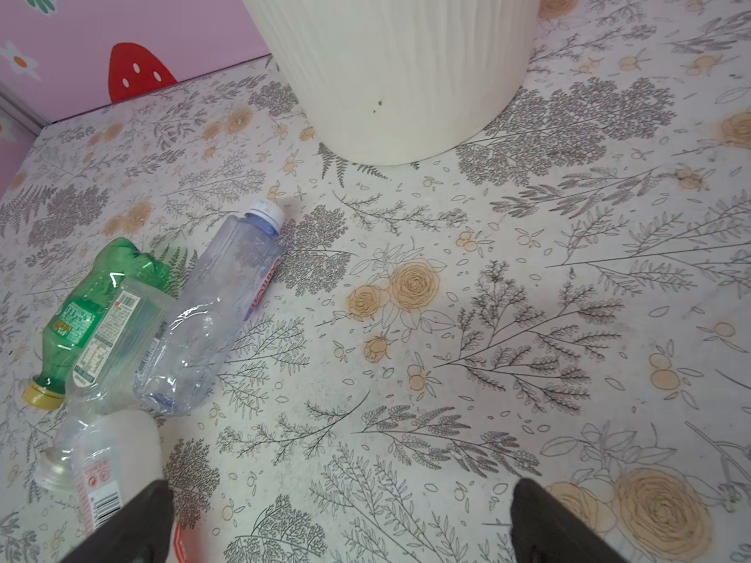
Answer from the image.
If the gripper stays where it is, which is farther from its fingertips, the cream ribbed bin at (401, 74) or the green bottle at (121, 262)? green bottle
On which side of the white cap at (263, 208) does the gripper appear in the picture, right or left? right
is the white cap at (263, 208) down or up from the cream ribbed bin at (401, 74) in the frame down
